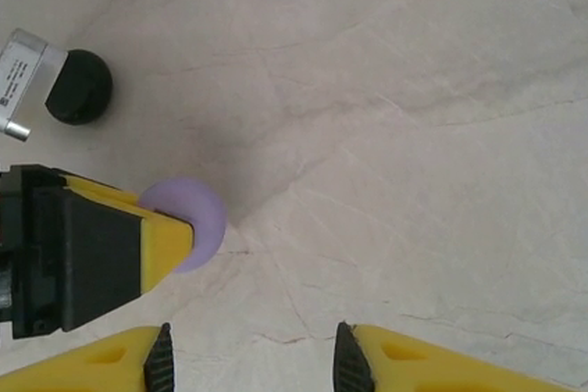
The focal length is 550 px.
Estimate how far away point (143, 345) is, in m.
0.080
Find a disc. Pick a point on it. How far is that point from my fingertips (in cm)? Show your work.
Where the fingertips would meet: at (252, 353), depth ≈ 9.3 cm
Disc: at (186, 200), depth ≈ 27.8 cm
Ahead = object depth - fingertip depth = 27.8 - 9.3 = 18.5 cm
Right of the fingertips ≈ -3.0 cm
Down from the fingertips ≈ -0.8 cm
Total distance = sqrt(ahead^2 + right^2 + down^2) = sqrt(18.5^2 + (-3.0)^2 + (-0.8)^2) = 18.8 cm
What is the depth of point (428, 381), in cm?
6.9
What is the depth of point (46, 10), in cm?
38.7
